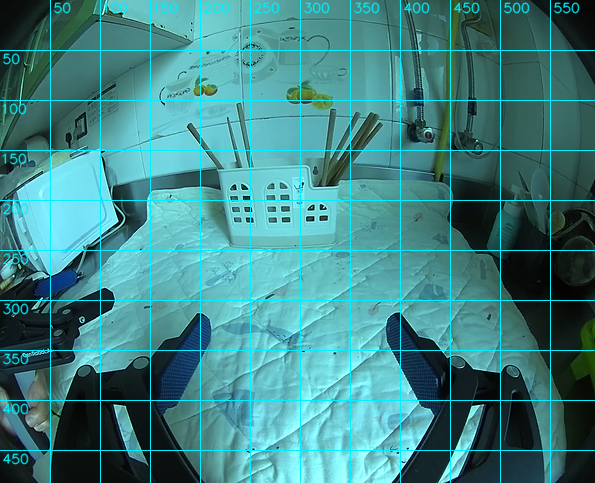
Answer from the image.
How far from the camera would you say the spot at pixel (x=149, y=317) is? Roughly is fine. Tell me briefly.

The camera is 26 cm from the spot at pixel (x=149, y=317).

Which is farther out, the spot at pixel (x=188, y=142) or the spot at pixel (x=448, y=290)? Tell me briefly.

My answer is the spot at pixel (x=188, y=142).

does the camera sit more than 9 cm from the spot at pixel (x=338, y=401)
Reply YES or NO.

YES.

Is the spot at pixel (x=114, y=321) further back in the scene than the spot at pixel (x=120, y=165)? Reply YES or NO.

NO.

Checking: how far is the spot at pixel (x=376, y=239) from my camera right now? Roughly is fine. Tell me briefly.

Estimated at 41 cm.

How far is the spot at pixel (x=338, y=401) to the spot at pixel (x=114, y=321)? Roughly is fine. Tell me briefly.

My estimate is 31 cm.

